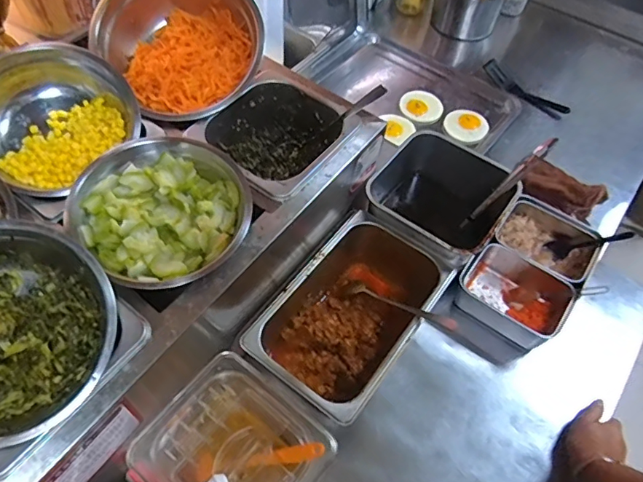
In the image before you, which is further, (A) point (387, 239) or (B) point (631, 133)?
(B) point (631, 133)

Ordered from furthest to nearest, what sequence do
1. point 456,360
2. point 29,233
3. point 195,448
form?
point 456,360 > point 195,448 > point 29,233

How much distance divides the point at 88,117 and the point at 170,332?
30.4 cm

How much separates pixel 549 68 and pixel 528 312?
0.667m

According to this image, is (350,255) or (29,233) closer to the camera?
(29,233)

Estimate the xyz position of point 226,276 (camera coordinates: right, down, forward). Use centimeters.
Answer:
(-9.7, 3.6, 50.0)

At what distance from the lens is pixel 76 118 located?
589 mm

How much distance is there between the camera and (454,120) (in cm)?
101.0

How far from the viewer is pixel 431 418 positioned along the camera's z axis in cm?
64.6

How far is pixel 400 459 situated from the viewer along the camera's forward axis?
2.021 ft

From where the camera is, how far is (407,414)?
0.646 metres

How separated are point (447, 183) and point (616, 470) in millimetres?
424

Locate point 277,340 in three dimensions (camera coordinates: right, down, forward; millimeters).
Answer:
(-59, 132, 656)

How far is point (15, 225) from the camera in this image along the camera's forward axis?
428 mm

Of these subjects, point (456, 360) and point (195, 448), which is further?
point (456, 360)

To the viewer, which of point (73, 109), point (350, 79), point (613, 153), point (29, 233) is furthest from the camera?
point (350, 79)

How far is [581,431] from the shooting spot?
0.635 metres

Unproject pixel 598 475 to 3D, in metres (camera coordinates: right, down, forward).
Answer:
(0.302, 0.256, 0.556)

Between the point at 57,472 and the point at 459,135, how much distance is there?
0.873 metres

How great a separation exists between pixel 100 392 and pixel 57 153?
0.292 m

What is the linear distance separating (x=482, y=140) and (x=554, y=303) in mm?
386

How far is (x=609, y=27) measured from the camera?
1.219 meters

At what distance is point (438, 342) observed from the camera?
0.700 metres
